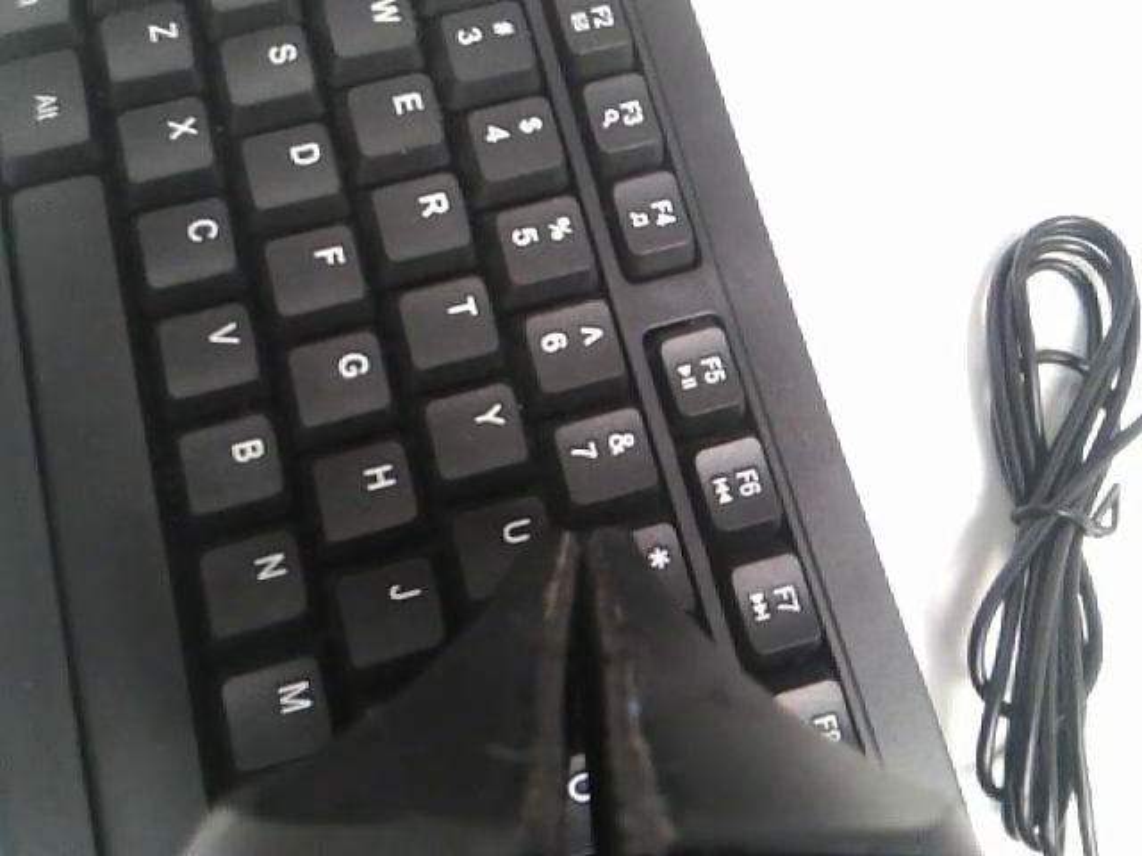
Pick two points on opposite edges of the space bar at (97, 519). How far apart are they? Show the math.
Actual span ≈ 1.6 cm
Edges: (52, 527), (157, 510)
Span in the image = sqrt((157 - 52)^2 + (527 - 510)^2) = 106 px
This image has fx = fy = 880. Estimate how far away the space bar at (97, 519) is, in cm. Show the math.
Depth = focal length * actual span / span in the image = 880 * 1.6 / 106 = 13.3 cm
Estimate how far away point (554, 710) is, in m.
0.072
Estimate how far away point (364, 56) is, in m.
0.153
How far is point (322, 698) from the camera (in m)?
0.129
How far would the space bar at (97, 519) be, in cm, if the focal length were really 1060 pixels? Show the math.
Depth = focal length * actual span / span in the image = 1060 * 1.6 / 106 = 16.0 cm
